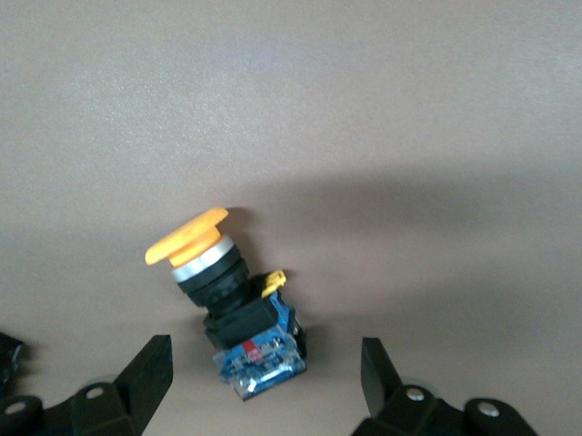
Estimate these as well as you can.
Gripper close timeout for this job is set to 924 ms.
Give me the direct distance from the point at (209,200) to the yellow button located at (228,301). 50mm
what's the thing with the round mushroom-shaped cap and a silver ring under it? It looks like a push-button switch.
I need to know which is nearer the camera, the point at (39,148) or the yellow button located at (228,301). the yellow button located at (228,301)
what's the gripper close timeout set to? The gripper close timeout is 924 ms.
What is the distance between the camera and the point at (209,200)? 164mm
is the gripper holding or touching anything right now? No, nothing.
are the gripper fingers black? Yes, they're black.
